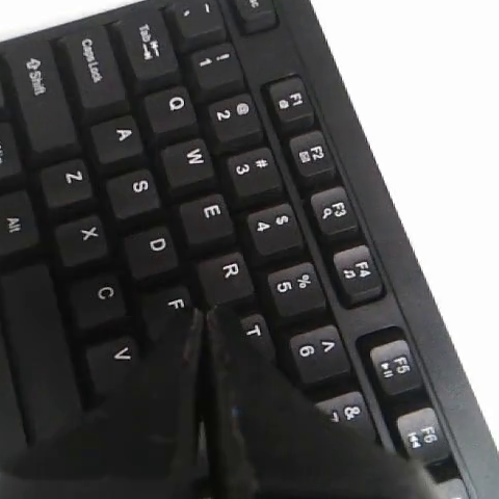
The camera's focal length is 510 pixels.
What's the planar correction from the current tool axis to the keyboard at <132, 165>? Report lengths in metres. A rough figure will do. Left 0.02 m / up 0.04 m.
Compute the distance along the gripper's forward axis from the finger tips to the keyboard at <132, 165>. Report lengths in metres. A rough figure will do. About 0.06 m.
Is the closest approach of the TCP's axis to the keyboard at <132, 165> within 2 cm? Nope
